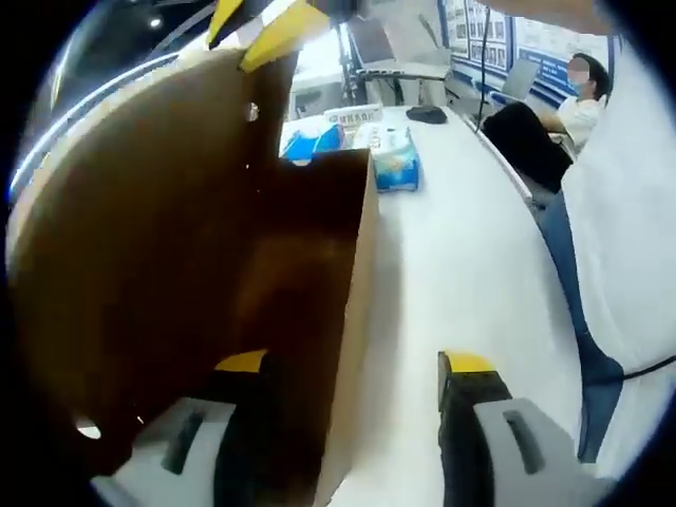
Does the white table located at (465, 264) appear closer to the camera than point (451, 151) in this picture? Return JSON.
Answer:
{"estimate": true}
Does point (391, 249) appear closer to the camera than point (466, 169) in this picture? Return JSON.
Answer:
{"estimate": true}
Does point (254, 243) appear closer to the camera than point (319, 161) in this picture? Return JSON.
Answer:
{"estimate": false}
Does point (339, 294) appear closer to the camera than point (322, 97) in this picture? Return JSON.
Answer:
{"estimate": true}
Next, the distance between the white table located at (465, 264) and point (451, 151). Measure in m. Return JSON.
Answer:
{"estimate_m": 0.249}
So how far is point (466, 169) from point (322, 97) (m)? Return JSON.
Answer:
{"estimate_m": 2.222}
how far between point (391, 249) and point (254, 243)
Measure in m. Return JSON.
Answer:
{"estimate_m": 0.161}
